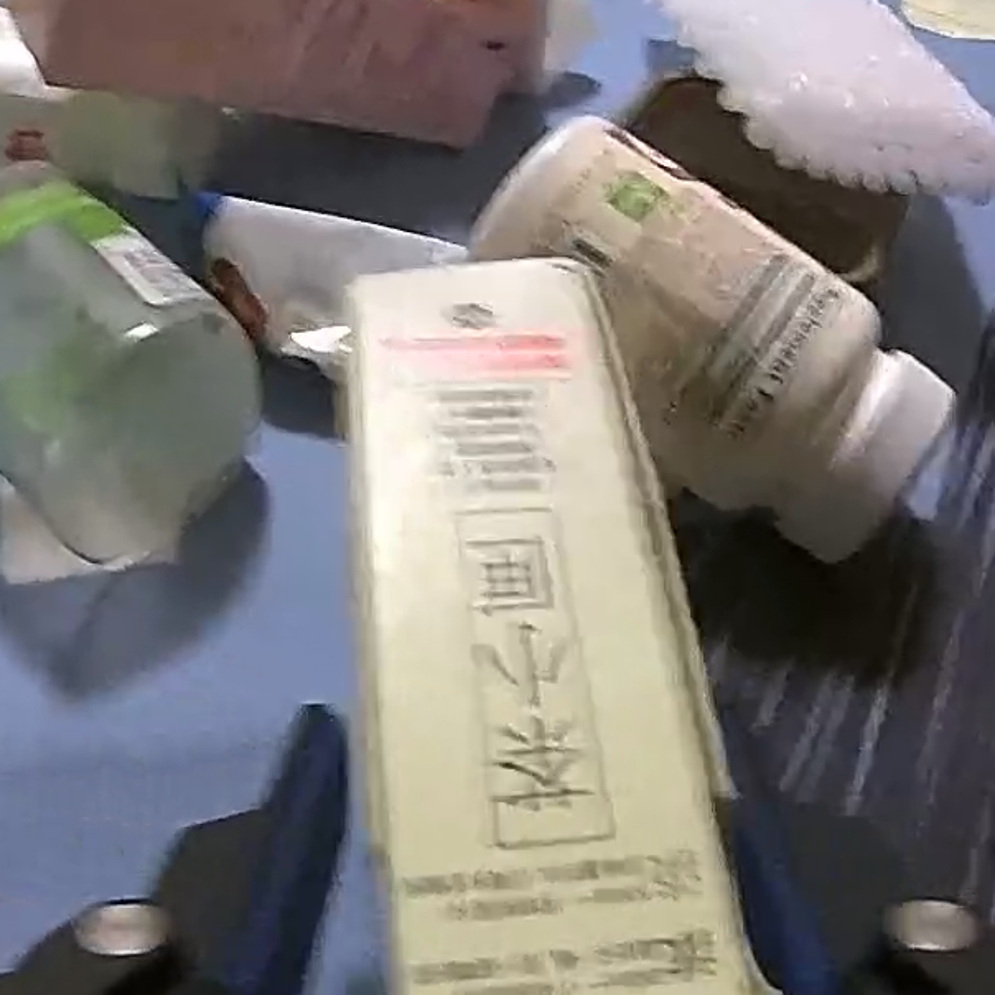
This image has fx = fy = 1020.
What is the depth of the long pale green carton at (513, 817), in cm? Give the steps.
Real size ~ 3.2 cm
Opposite edges: (372, 846), (724, 775)
Apparent size = sqrt((724 - 372)**2 + (846 - 775)**2) = 359 px
Depth = focal length * real size / apparent size = 1020 * 3.2 / 359 = 9.1 cm
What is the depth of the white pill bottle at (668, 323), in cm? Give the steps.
Real size ~ 8.3 cm
Opposite edges: (492, 200), (907, 489)
Apparent size = sqrt((907 - 492)**2 + (489 - 200)**2) = 506 px
Depth = focal length * real size / apparent size = 1020 * 8.3 / 506 = 16.7 cm
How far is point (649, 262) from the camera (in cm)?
16.0
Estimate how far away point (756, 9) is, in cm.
24.0
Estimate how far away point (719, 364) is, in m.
0.159
